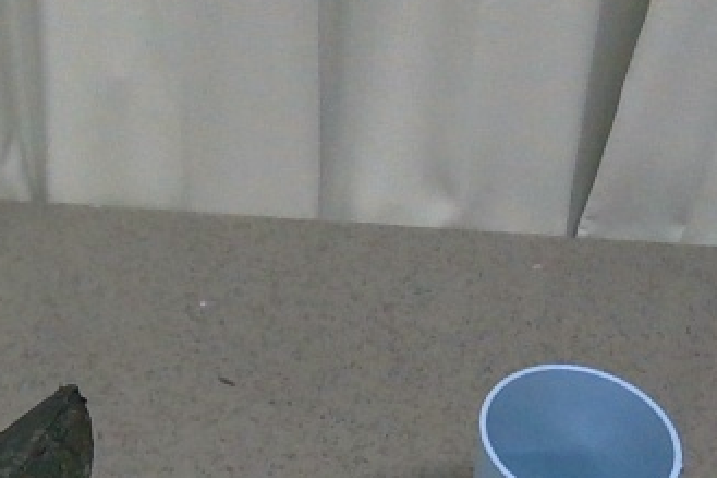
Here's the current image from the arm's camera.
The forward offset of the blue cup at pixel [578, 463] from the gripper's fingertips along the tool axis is 21.5 cm.
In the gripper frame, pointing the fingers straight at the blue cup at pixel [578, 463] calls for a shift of 8.6 cm to the right and 20.5 cm down.
